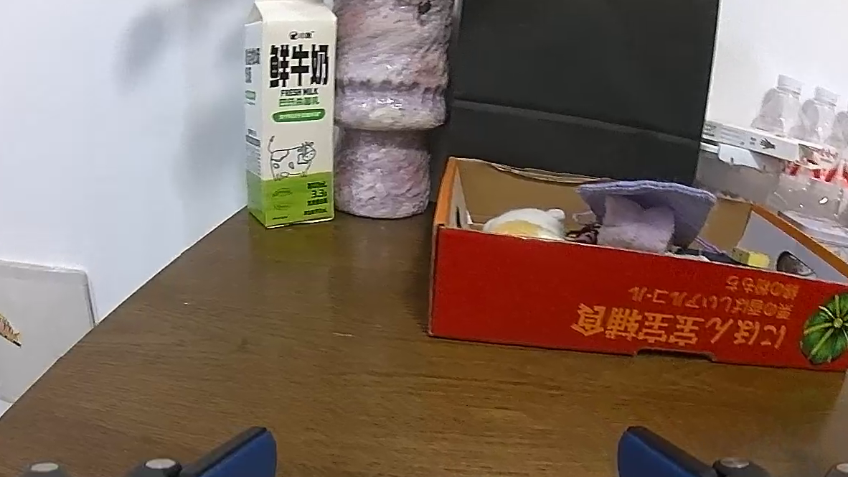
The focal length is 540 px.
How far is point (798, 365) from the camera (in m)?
0.327
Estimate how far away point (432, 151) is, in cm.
54.5
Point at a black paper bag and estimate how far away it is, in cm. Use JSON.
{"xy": [584, 55], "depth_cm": 46.5}
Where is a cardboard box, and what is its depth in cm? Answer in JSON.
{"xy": [496, 289], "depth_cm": 31.1}
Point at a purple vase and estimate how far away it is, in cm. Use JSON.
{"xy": [392, 26], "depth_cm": 44.8}
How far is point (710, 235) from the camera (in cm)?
51.9
